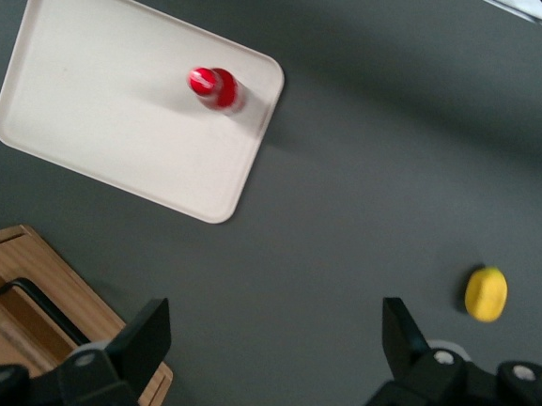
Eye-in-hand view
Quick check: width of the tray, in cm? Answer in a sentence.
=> That'd be about 26.8 cm.
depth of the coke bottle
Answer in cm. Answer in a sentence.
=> It's about 41.0 cm away.
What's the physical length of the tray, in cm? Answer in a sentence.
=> My estimate is 38.8 cm.
